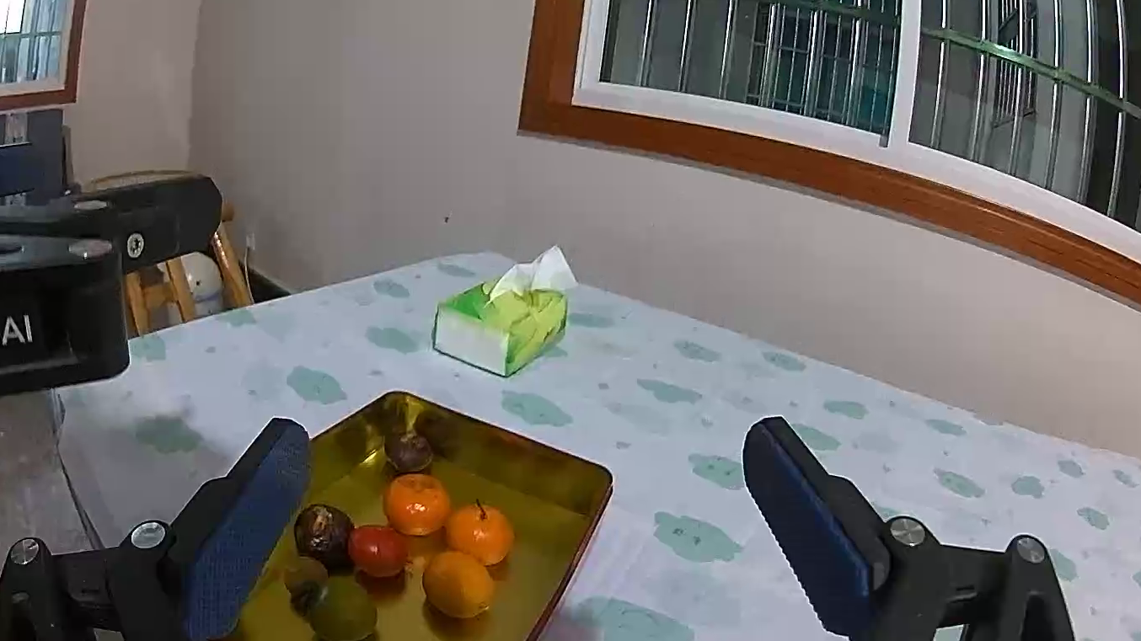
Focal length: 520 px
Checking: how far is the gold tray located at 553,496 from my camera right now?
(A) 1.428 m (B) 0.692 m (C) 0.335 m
(C) 0.335 m
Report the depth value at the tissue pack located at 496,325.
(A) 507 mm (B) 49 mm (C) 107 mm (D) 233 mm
(A) 507 mm
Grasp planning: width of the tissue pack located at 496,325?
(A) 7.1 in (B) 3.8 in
(B) 3.8 in
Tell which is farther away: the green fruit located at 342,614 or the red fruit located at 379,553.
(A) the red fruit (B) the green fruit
(A) the red fruit
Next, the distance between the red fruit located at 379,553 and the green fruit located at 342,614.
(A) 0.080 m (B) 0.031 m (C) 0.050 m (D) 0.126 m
(C) 0.050 m
